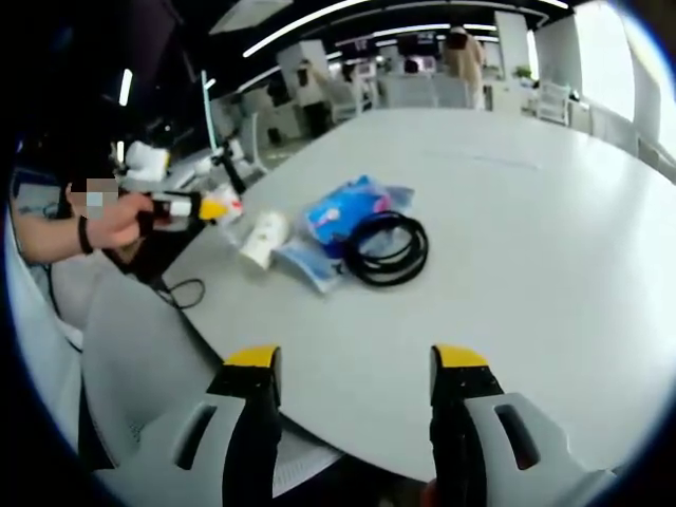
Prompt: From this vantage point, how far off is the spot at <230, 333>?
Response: 25.3 cm.

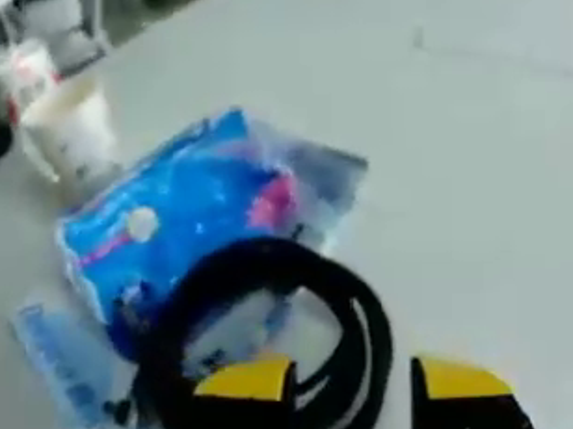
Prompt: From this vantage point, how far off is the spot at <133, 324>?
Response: 17.4 cm.

